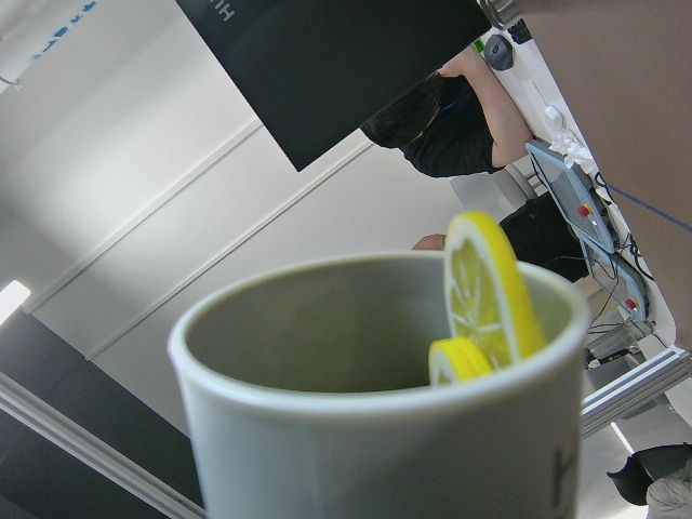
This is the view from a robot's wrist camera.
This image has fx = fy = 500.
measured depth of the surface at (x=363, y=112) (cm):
67.2
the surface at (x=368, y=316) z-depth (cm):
13.7
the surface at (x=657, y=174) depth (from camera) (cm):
57.8
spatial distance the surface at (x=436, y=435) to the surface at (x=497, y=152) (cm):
135.0
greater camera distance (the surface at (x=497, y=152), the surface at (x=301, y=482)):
surface at (x=497, y=152)
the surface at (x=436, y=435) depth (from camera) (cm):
7.4
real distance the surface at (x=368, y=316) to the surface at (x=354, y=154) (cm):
254.9
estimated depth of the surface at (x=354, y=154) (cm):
262.4
